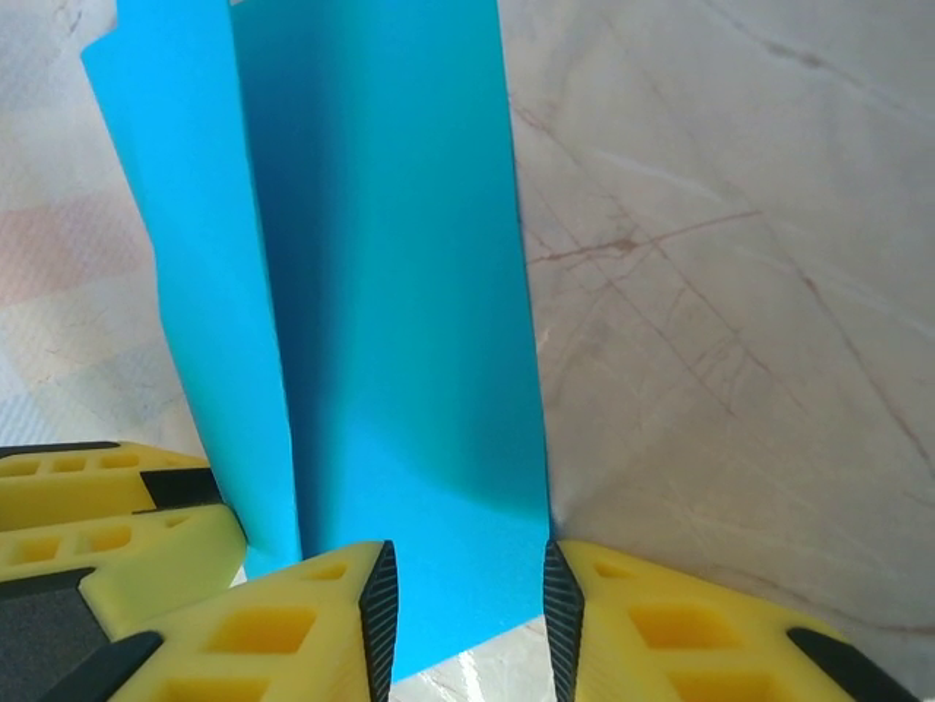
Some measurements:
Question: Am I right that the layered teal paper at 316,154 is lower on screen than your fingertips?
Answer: No

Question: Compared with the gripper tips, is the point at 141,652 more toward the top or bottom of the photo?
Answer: Bottom

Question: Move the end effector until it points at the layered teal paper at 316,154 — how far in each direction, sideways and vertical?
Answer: Left by 2.4 cm and up by 6.1 cm

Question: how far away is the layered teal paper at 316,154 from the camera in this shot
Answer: ~8.8 cm

